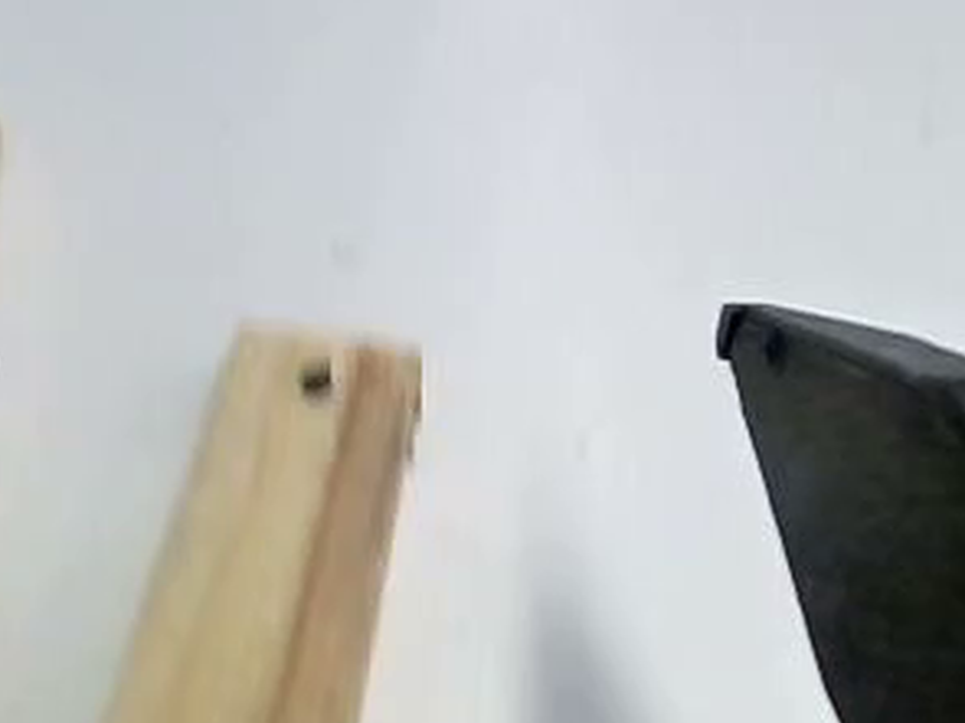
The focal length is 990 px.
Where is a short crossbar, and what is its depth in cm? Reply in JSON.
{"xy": [230, 639], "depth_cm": 10.8}
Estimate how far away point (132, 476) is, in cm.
14.1
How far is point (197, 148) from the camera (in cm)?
18.0
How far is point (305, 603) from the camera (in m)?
0.111
